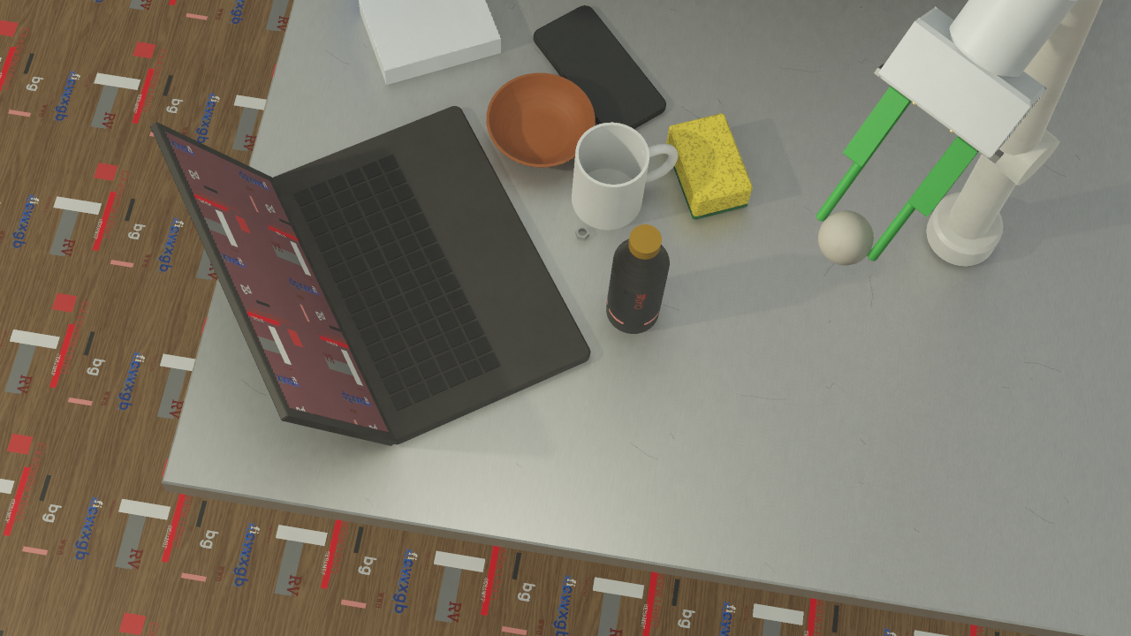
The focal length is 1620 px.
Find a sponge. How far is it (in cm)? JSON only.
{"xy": [709, 166], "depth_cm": 166.8}
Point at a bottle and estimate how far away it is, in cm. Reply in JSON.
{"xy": [637, 281], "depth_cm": 152.8}
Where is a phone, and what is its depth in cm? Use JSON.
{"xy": [599, 68], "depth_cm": 175.0}
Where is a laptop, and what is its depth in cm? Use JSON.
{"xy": [379, 278], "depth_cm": 163.3}
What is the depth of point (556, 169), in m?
1.707
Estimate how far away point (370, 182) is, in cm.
167.7
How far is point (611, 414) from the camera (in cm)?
159.7
